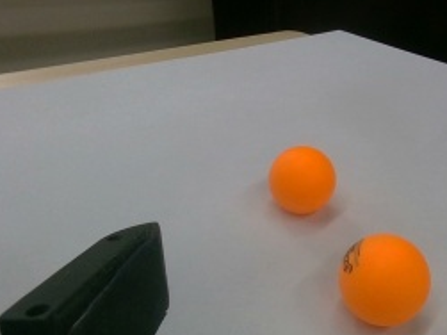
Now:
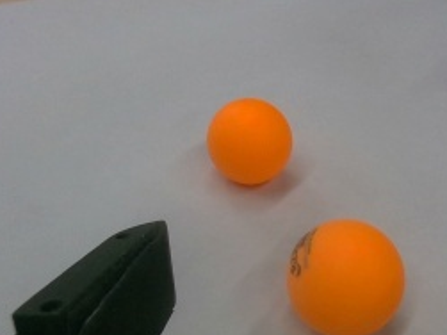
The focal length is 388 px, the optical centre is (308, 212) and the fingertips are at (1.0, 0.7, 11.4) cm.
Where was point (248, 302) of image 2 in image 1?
[303, 300]
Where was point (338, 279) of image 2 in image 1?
[382, 274]
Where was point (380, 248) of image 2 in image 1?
[413, 255]
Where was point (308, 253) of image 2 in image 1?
[358, 255]
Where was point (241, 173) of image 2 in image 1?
[295, 204]
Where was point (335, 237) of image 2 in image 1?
[379, 245]
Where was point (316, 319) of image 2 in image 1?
[363, 308]
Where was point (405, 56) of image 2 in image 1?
[425, 117]
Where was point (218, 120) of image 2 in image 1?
[278, 161]
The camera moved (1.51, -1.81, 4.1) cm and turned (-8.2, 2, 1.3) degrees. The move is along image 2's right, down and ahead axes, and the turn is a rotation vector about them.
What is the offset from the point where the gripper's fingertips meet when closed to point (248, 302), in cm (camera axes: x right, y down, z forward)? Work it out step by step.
Same point in image 1: (303, 300)
Lens distortion: small
Without the rotation = (303, 300) rotated by (8.2, -2, -1.3) degrees = (291, 243)
Parallax in y = 243 − 302 = -59 px
Pixels from centre = 243 − 212 = 31 px
Depth = (focal length × move down − pixels from centre × move ahead) ÷ parallax = (388 × (-1.81) − 31 × 4.1) ÷ (-59) = (-702.28 − 127.1) ÷ (-59) = -829.38 ÷ (-59) = 14.1 cm
Right of the camera = (x − centre x) × depth ÷ focal length = (248 − 308) × 14.1 ÷ 388 = -2.2 cm
Down from the camera = (y − centre y) × depth ÷ focal length = (302 − 212) × 14.1 ÷ 388 = 3.3 cm
From the fingertips = (right, down, depth) − fingertips = (-2.2, 3.3, 14.1) − (1.0, 0.7, 11.4) = (-3.2, 2.6, 2.7) cm
Would the fingertips close on that exact spot? no
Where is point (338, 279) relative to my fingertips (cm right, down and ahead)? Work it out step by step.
Same point in image 1: (382, 274)
Lens distortion: small
Without the rotation = (382, 274) rotated by (8.2, -2, -1.3) degrees = (368, 216)
Parallax in y = 216 − 279 = -63 px
Pixels from centre = 216 − 212 = 4 px
Depth = (focal length × move down − pixels from centre × move ahead) ÷ parallax = (388 × (-1.81) − 4 × 4.1) ÷ (-63) = (-702.28 − 16.4) ÷ (-63) = -718.68 ÷ (-63) = 11.4 cm
Right of the camera = (x − centre x) × depth ÷ focal length = (338 − 308) × 11.4 ÷ 388 = 0.9 cm
Down from the camera = (y − centre y) × depth ÷ focal length = (279 − 212) × 11.4 ÷ 388 = 2.0 cm
From the fingertips = (right, down, depth) − fingertips = (0.9, 2.0, 11.4) − (1.0, 0.7, 11.4) = (-0.1, 1.3, 0.0) cm
Would the fingertips close on that exact spot? maybe
